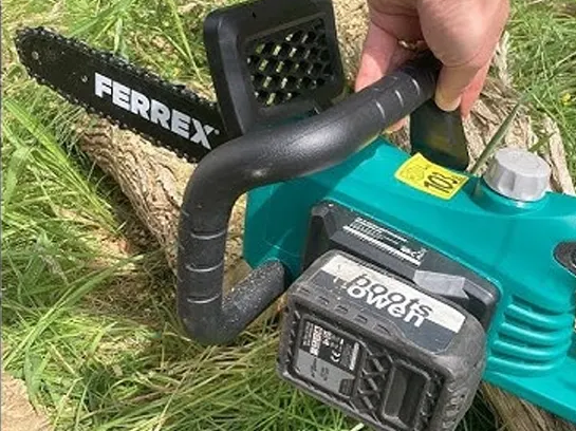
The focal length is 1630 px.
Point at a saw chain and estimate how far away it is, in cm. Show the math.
Location: (123, 93)
Opposite edges: (15, 40), (224, 142)
Size in the image = sqrt((224 - 15)^2 + (142 - 40)^2) = 233 px
Physical size: about 18.1 cm
Depth = focal length * physical size / size in the image = 1630 * 18.1 / 233 = 126.6 cm
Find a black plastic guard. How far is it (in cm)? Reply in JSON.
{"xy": [274, 58], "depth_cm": 115.4}
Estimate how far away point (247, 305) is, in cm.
115.5
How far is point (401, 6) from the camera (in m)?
1.241
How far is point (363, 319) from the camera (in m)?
1.077
